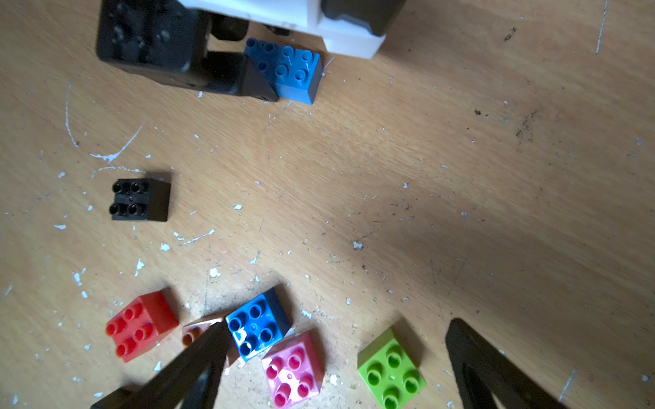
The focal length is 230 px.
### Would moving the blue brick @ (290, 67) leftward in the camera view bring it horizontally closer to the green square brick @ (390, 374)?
no

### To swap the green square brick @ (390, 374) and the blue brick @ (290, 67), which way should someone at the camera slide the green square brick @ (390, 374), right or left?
left

